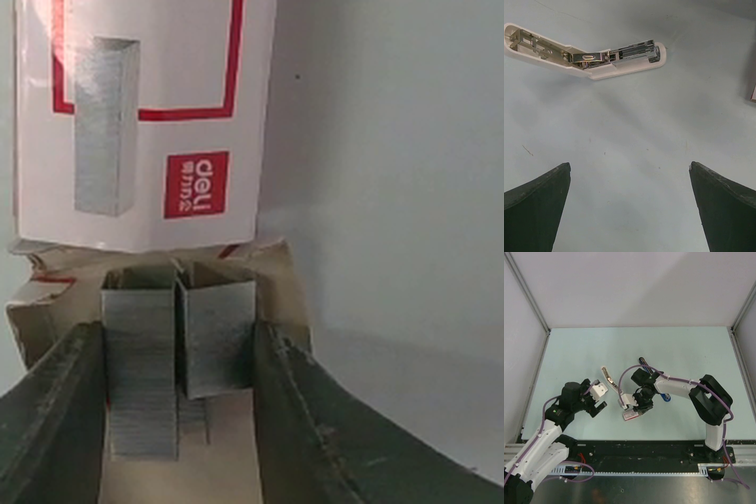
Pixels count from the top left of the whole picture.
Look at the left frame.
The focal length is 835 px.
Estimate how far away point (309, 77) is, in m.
0.13
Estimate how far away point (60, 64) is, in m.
0.12
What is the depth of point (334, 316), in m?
0.15
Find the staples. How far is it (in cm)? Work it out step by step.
Position in the image: (143, 368)
Opposite edges: (137, 271), (142, 458)
Size in pixels = √((142 - 137)² + (458 - 271)²) = 187 px
True size ≈ 3.5 cm
Distance = focal length · true size / size in pixels = 835 · 3.5 / 187 = 15.6 cm
